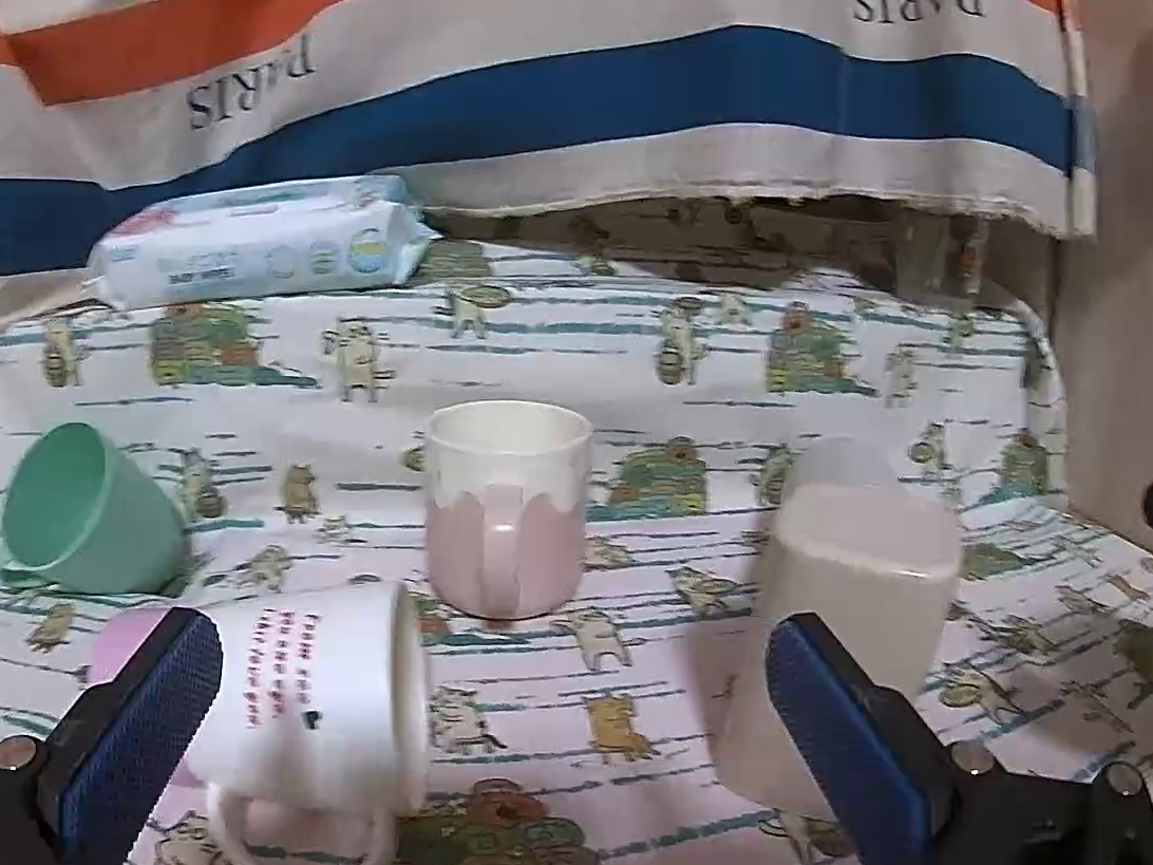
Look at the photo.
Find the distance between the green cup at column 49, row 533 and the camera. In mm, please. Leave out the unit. 316
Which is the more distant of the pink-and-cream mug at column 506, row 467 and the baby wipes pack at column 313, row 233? baby wipes pack
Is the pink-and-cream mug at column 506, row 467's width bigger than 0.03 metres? yes
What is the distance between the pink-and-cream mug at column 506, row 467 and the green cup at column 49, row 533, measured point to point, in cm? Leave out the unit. 27.2
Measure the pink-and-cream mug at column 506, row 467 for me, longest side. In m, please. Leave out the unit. 0.116
